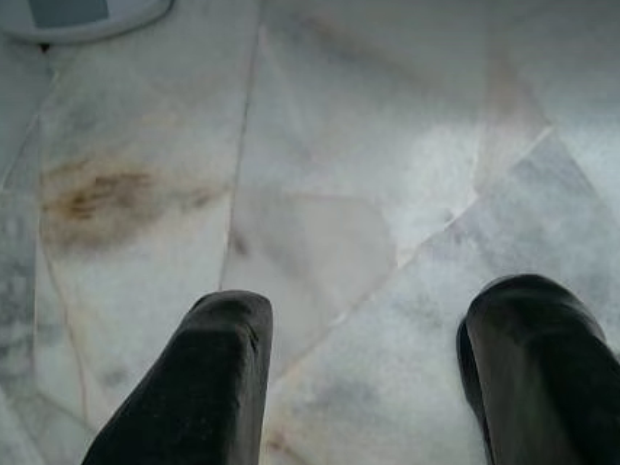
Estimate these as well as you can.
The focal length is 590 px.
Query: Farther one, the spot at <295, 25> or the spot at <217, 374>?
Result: Probably the spot at <295, 25>.
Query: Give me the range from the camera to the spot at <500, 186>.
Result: 24 inches.
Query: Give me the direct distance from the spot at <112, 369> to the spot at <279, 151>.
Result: Around 13 inches.
